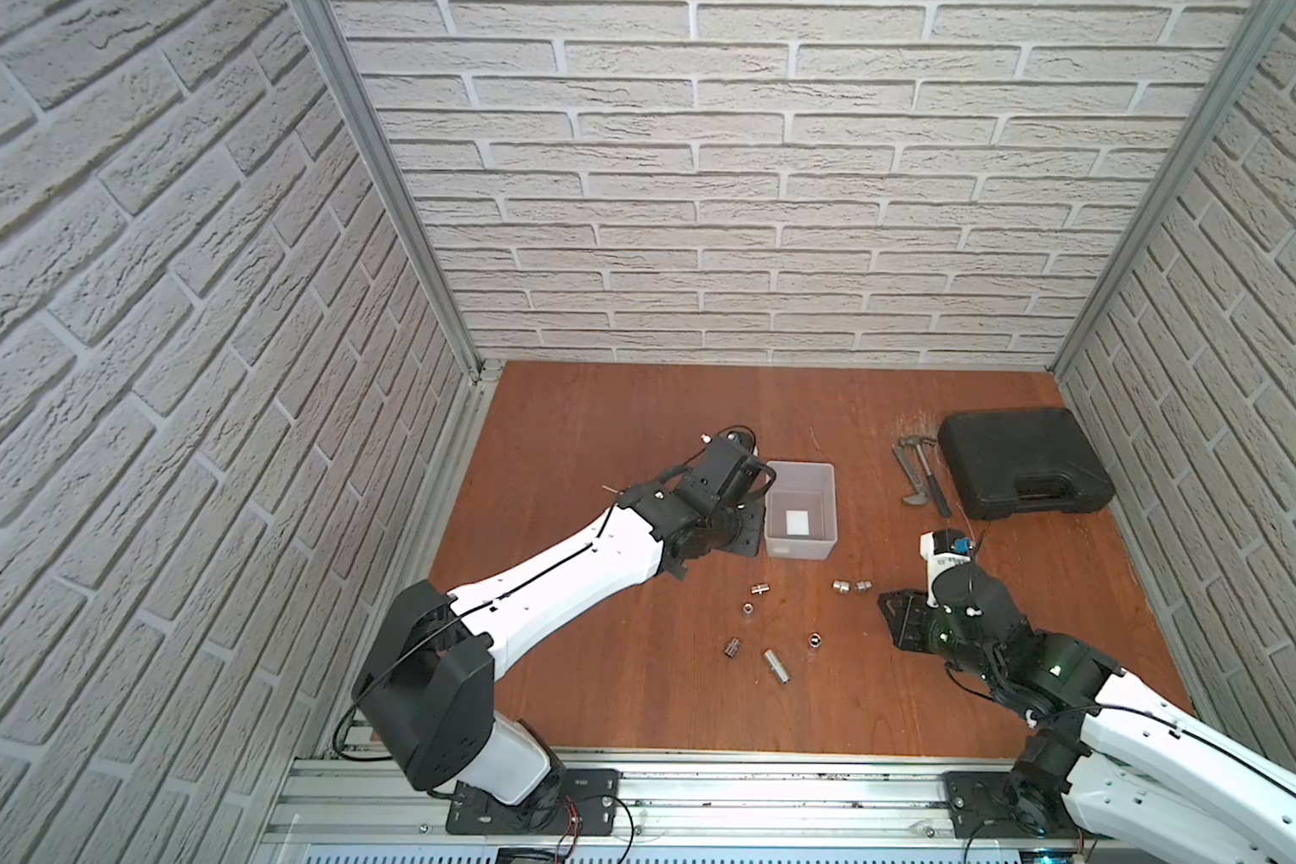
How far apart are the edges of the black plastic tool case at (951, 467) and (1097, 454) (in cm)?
24.8
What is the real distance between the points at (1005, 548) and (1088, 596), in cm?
13.2
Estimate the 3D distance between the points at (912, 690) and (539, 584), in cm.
58.9
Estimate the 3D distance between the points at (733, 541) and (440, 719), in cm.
37.2
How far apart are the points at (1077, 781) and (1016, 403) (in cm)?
71.8
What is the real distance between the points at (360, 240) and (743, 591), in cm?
76.6
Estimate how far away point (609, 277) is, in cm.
111.3
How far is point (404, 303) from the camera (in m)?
1.026
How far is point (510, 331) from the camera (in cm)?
120.6
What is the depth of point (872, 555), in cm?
97.5
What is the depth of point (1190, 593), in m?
0.911
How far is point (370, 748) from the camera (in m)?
0.819
